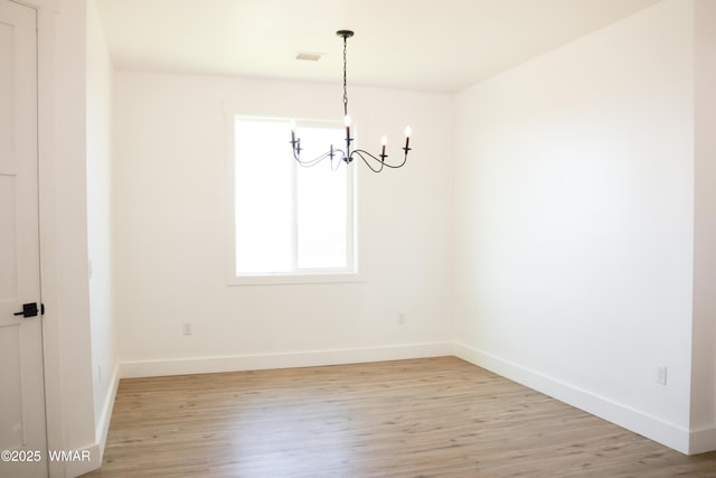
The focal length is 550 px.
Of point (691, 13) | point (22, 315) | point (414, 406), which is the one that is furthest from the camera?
point (414, 406)

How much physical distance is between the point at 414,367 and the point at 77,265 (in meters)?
3.39

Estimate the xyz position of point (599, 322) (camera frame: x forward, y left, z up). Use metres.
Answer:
(4.01, -1.76, -0.61)

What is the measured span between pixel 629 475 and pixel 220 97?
14.7 feet

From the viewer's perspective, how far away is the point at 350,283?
5.64m

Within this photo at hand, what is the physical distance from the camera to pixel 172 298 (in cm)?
515

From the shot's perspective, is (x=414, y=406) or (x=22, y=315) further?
(x=414, y=406)

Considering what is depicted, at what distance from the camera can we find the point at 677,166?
3396 mm

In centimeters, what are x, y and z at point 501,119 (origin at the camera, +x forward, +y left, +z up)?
(514, -135, 112)

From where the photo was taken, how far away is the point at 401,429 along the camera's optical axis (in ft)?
12.3

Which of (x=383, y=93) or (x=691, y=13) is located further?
(x=383, y=93)

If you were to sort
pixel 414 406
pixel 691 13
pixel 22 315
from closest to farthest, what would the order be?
pixel 22 315 → pixel 691 13 → pixel 414 406

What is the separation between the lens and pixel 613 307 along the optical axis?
3.88m

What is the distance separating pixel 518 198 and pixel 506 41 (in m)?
1.37

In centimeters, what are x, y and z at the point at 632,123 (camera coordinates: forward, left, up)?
(372, -186, 78)

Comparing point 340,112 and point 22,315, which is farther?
point 340,112

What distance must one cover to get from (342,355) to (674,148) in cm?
349

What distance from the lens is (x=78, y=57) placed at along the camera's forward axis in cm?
299

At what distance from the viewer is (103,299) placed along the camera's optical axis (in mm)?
3918

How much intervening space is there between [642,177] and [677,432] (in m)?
1.63

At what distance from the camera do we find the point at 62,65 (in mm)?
2938

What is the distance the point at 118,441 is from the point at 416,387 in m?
2.38

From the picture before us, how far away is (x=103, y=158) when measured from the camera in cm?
405
